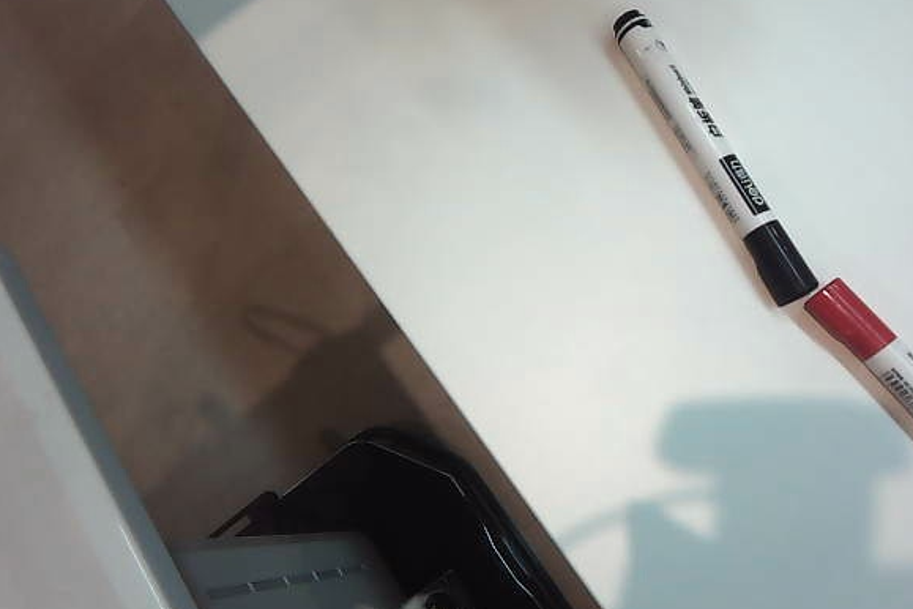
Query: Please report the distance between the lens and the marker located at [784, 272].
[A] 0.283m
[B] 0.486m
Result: A
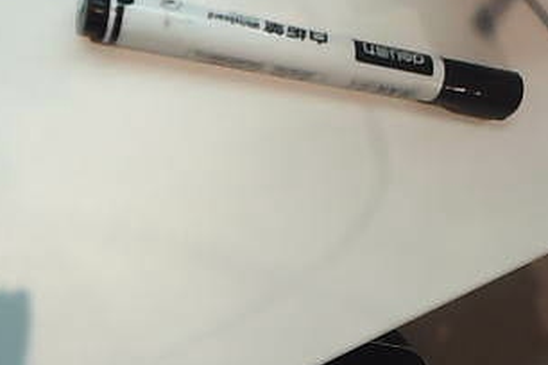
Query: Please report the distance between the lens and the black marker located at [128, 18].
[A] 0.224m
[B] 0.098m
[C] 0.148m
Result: A
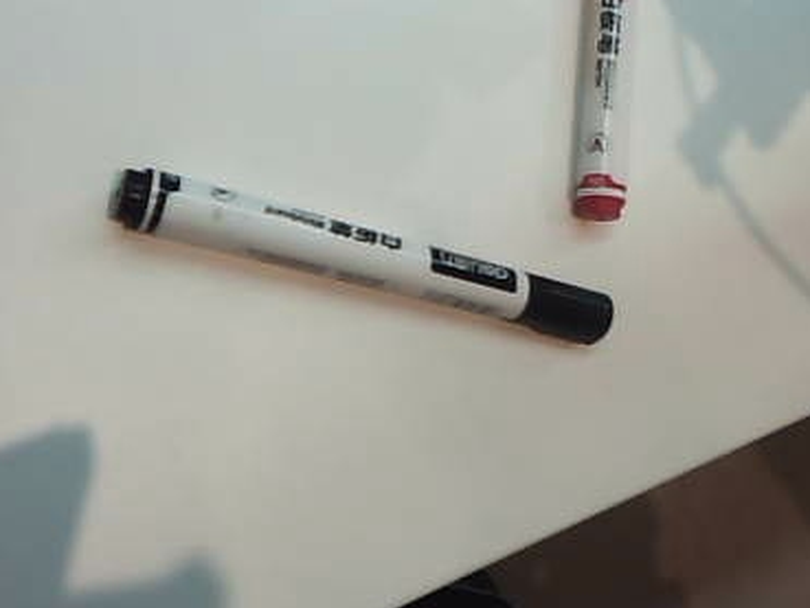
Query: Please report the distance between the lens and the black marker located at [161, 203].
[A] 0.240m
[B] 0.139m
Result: A
